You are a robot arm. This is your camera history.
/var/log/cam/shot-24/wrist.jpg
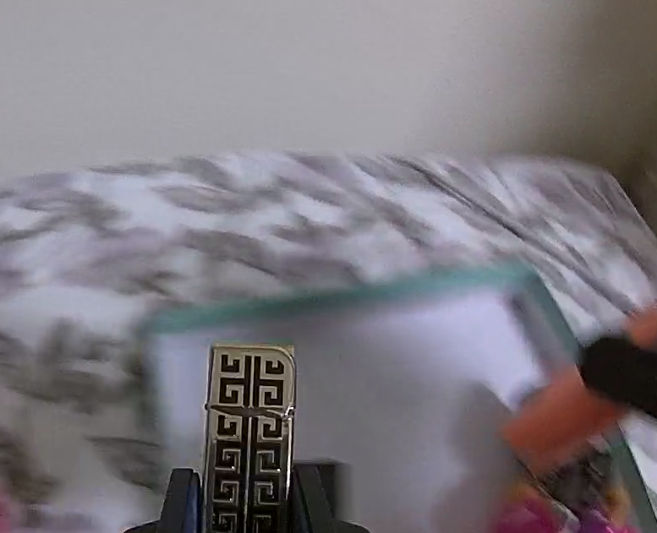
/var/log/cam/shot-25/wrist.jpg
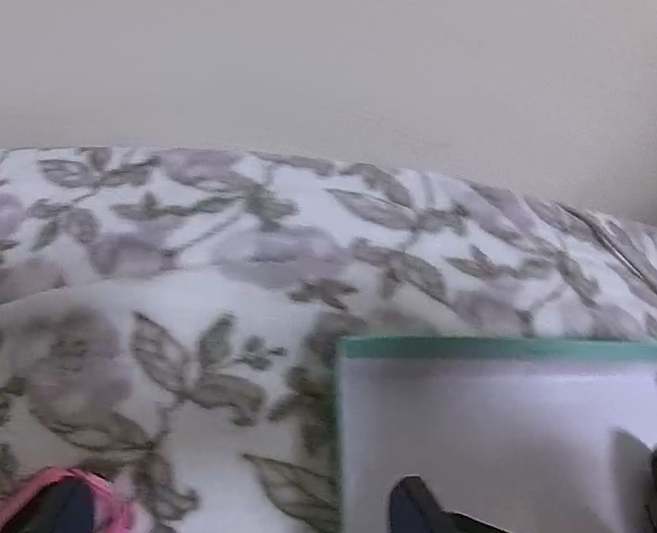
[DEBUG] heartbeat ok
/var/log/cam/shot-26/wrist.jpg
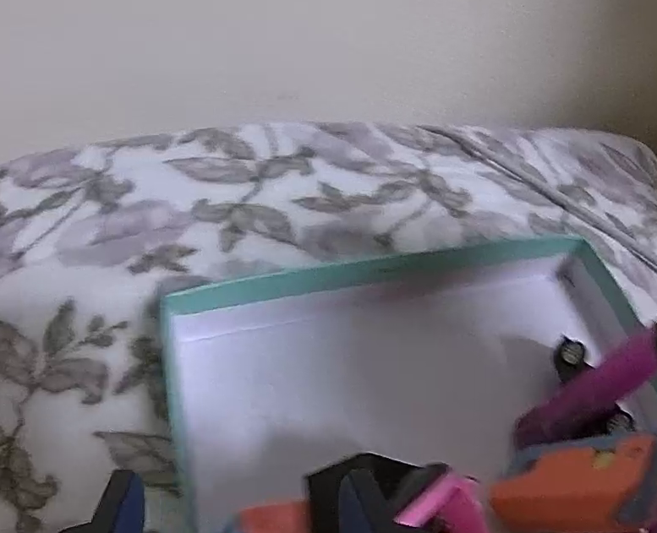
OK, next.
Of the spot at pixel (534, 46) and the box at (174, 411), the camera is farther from the spot at pixel (534, 46).
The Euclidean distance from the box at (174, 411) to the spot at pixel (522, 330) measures 0.175 metres.
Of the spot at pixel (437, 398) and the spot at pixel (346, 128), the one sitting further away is the spot at pixel (346, 128).
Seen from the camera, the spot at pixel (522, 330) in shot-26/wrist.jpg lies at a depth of 0.253 metres.
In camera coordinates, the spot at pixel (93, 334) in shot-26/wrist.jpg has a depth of 0.229 metres.
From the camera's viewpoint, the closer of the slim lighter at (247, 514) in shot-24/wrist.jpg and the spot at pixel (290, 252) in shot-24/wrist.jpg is the slim lighter at (247, 514) in shot-24/wrist.jpg.
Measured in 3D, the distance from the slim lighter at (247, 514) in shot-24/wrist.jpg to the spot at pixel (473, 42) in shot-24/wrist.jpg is 0.394 metres.
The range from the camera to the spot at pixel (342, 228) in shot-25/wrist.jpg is 0.319 metres.
